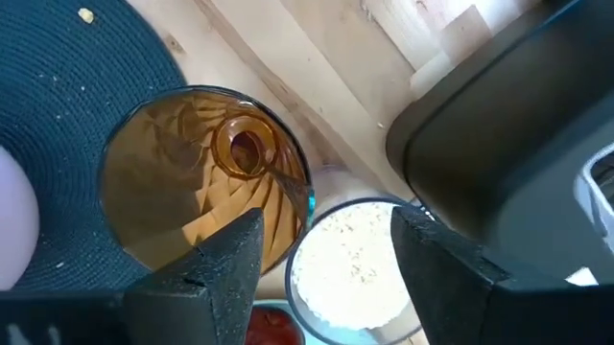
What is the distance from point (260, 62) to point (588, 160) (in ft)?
0.76

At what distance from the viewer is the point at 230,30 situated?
0.27 m

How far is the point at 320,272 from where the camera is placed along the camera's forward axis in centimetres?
16.4

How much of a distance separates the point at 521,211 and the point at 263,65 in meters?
0.22

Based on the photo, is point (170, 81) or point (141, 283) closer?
point (141, 283)

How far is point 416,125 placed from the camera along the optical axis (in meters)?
0.24

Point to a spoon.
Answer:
(244, 149)

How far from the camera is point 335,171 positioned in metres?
0.30

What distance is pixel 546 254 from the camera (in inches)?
5.69

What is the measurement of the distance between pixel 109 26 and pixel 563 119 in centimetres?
31.4

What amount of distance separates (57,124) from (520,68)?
1.167ft

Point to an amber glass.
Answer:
(207, 182)

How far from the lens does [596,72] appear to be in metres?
0.14

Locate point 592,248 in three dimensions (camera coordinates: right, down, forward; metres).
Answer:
(0.134, 0.036, 0.145)

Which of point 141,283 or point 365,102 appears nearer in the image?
point 141,283

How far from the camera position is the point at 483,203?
0.14m

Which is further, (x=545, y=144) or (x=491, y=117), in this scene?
(x=491, y=117)

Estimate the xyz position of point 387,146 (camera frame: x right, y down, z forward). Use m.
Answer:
(0.076, -0.023, 0.289)

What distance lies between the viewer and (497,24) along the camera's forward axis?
278 millimetres
